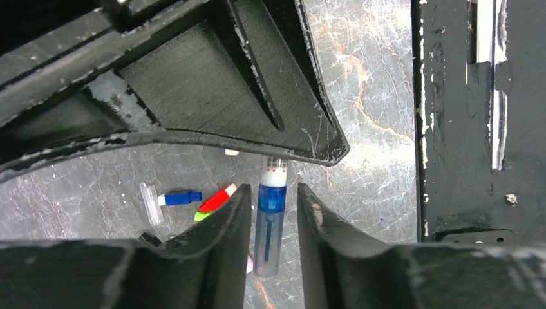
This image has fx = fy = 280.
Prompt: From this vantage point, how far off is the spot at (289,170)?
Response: 26.8 cm.

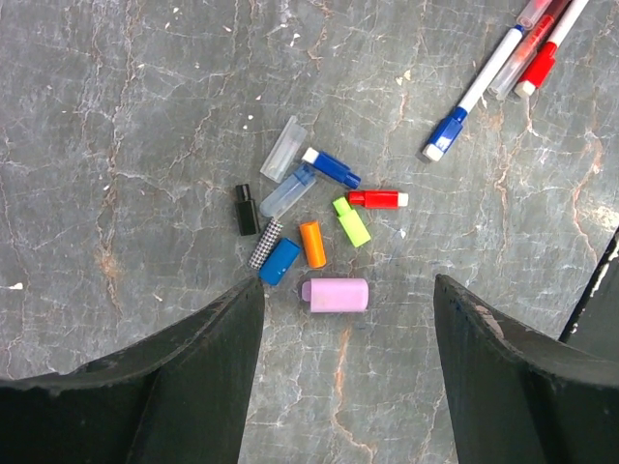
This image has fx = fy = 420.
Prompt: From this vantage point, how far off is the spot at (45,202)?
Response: 28.0 cm.

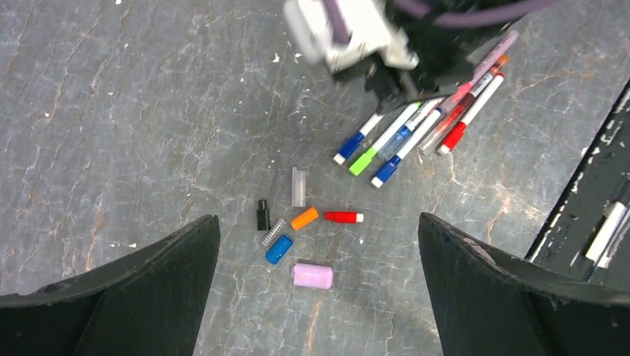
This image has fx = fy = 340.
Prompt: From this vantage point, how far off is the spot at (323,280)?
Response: 35.7 cm.

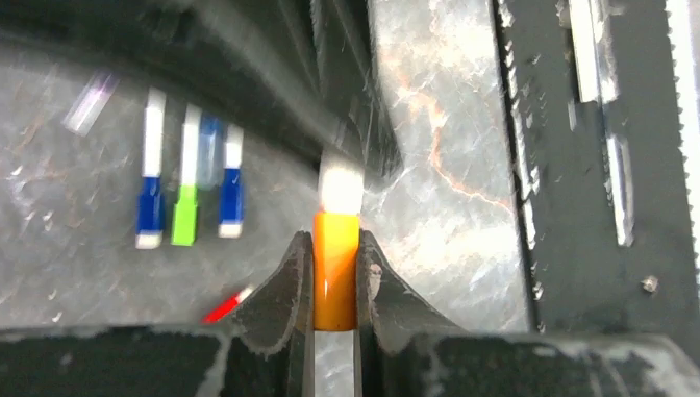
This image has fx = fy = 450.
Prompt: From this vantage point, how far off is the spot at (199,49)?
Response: 7.0 cm.

